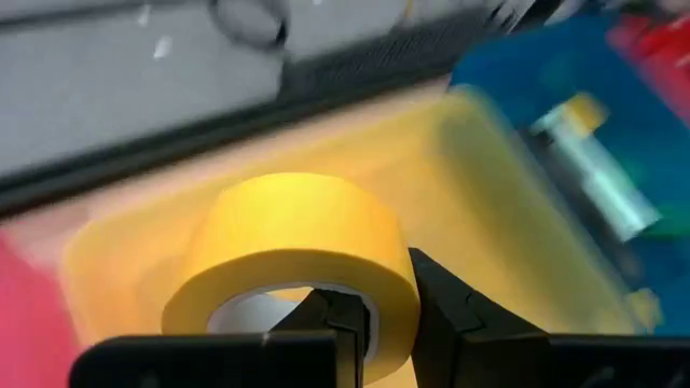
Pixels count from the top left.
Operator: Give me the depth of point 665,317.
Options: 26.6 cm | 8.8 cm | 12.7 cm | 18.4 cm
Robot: 26.6 cm
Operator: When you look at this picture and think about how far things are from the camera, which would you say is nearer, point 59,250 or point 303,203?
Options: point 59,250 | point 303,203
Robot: point 303,203
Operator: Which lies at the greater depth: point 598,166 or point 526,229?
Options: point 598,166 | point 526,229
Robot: point 598,166
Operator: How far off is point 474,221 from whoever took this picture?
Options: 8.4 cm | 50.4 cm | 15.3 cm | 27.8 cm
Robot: 27.8 cm
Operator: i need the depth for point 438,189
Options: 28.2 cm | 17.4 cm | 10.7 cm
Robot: 28.2 cm
